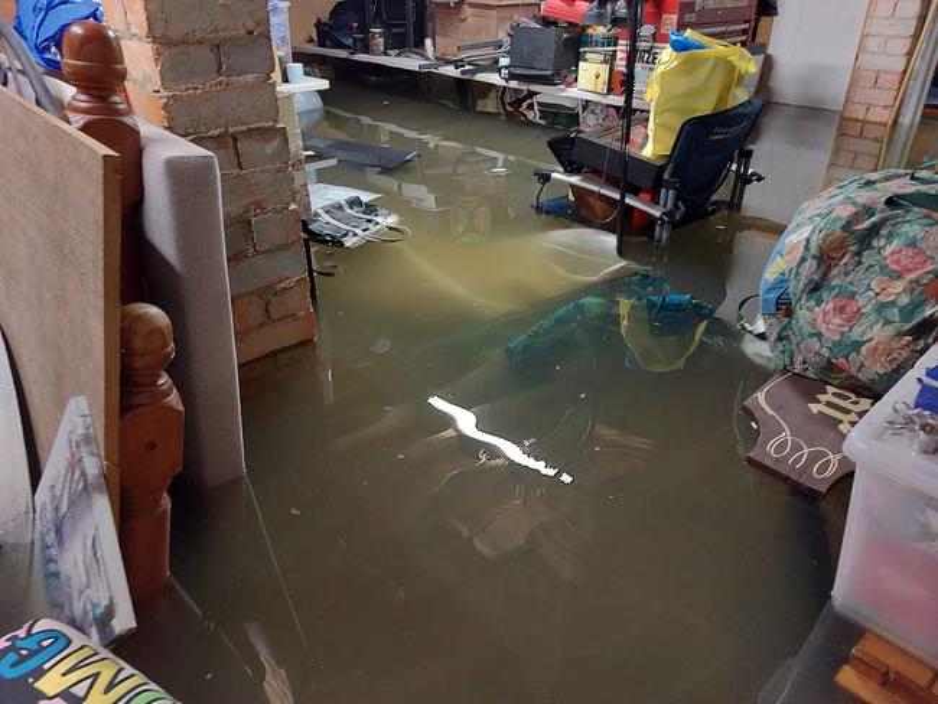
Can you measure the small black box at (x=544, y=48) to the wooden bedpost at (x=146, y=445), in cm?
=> I get 300.9 centimetres.
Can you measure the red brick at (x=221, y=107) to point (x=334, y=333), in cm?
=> I get 62.3 centimetres.
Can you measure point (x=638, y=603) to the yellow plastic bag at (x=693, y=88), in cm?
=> I get 162.3 centimetres.
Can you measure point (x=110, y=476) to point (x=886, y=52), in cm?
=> I get 393.3 centimetres.
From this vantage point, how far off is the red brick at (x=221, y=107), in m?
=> Close to 2.016 metres.
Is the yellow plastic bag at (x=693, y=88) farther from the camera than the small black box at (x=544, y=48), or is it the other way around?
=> My answer is the small black box.
